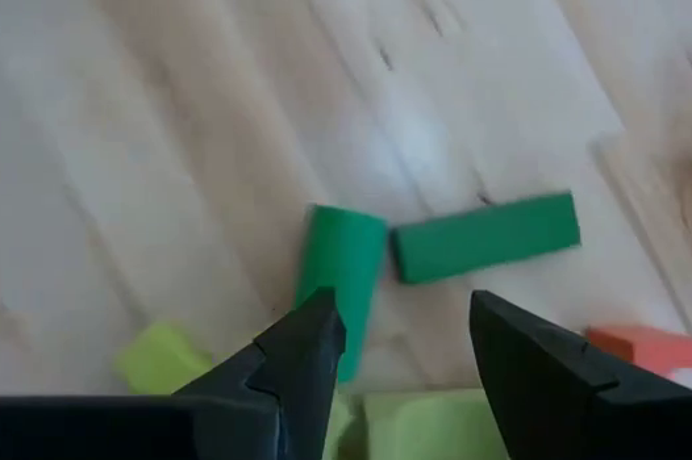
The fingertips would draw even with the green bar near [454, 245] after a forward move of 6.1 cm.
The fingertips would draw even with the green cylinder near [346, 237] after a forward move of 4.8 cm.
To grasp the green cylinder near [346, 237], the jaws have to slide left.
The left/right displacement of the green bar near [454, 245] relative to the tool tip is 2.3 cm to the right.
